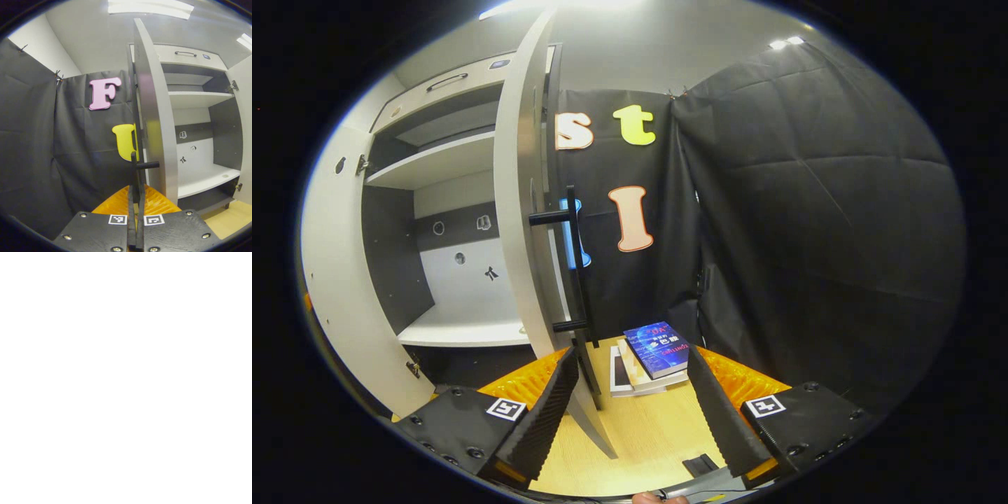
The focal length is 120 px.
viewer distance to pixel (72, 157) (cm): 67.3
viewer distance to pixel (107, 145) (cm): 69.1
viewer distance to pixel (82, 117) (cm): 71.7
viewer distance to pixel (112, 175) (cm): 66.7
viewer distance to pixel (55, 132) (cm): 68.2
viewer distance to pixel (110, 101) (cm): 73.5
